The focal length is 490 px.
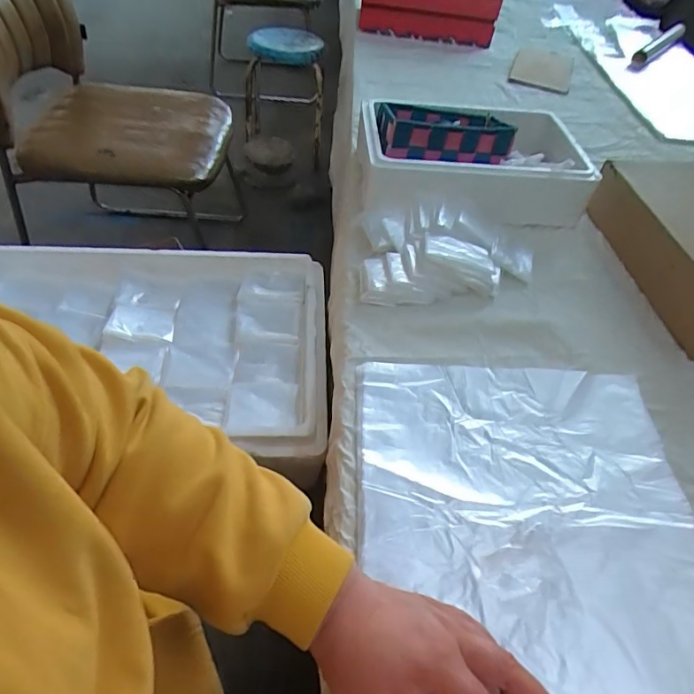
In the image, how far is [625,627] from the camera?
0.386m

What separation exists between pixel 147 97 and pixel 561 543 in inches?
51.18

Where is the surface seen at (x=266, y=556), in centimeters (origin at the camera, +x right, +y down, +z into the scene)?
(-5.3, 13.7, 32.2)

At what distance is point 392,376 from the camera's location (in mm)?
520

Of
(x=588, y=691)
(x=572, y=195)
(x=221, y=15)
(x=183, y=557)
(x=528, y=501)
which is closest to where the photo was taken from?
(x=183, y=557)

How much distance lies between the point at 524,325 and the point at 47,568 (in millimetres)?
511

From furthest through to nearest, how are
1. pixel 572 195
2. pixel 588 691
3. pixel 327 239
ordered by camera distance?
pixel 327 239, pixel 572 195, pixel 588 691

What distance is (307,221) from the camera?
158.2 centimetres

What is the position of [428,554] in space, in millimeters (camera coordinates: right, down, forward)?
(68, 173, 410)

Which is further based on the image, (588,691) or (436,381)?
(436,381)

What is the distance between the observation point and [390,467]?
0.454 m

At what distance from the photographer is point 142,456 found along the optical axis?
33.4 centimetres

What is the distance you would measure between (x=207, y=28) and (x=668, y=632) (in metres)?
2.622

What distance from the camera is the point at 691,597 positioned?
1.310ft

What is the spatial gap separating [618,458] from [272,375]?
1.277 ft

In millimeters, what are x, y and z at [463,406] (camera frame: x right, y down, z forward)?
(120, 61, 506)

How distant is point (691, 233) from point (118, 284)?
779 mm

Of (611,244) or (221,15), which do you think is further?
(221,15)

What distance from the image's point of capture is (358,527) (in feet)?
1.376

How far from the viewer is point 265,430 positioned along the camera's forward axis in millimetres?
552

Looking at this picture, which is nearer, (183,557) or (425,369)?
(183,557)

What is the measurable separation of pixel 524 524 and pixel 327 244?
49.43 inches

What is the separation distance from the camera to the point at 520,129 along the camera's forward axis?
69.7 cm
